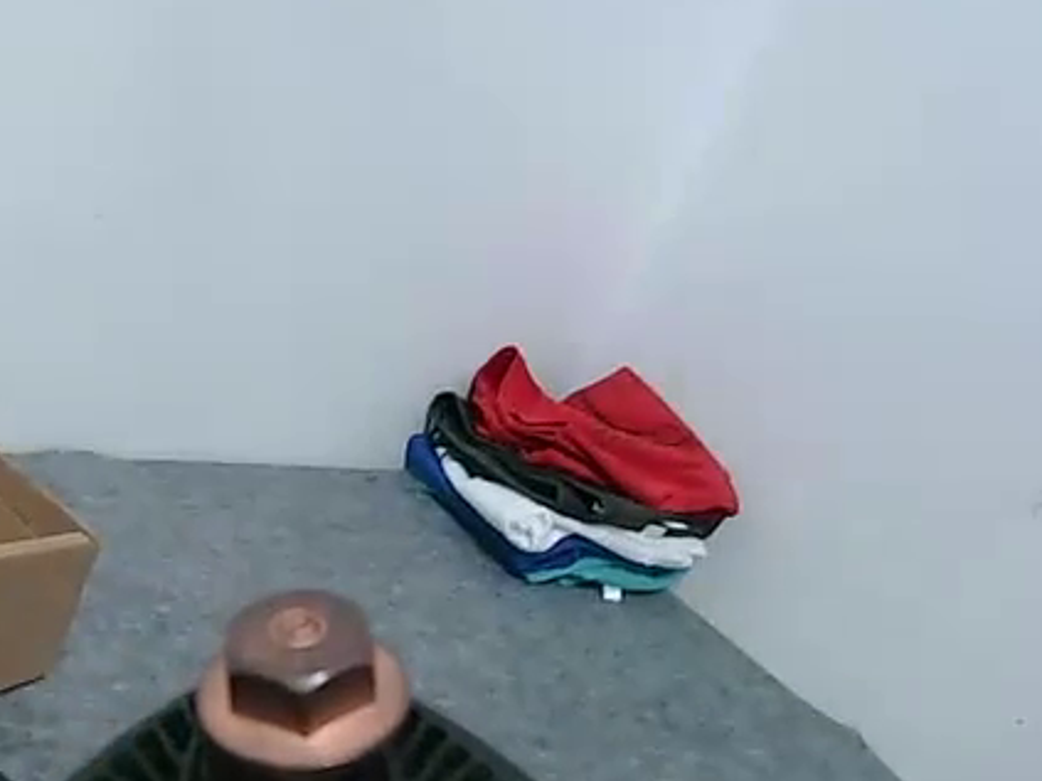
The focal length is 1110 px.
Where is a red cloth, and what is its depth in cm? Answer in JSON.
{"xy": [612, 434], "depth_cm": 76.4}
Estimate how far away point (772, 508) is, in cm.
74.8
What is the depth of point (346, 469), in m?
0.747
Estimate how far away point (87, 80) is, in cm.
50.6
